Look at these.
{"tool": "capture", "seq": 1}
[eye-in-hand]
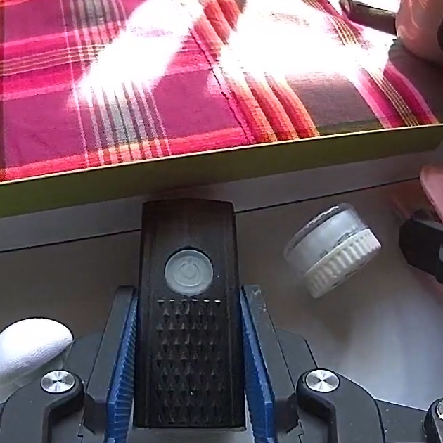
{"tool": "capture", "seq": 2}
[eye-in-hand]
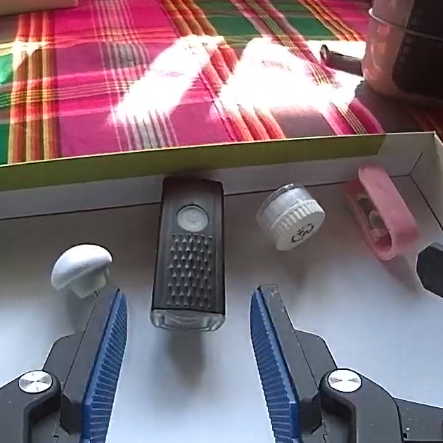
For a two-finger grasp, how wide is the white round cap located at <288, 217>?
Probably around 2.6 cm.

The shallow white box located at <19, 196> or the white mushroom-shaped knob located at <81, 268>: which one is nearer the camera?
Going with the white mushroom-shaped knob.

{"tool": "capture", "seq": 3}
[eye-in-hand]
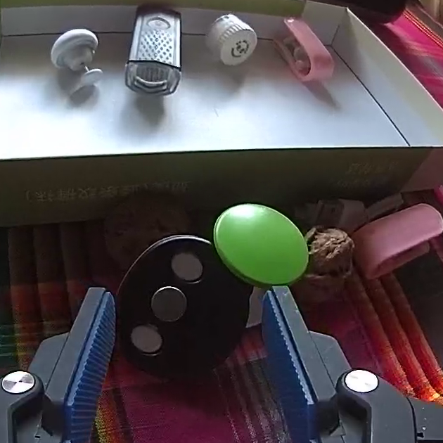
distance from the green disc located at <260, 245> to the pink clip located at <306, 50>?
Around 16.0 cm, point to point.

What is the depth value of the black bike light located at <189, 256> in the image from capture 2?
16.5 cm or so.

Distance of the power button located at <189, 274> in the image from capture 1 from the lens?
I'd estimate 11.3 cm.

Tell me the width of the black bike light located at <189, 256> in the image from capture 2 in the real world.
Just about 2.7 cm.

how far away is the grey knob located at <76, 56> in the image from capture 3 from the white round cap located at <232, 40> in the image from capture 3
Roughly 8.9 cm in a straight line.

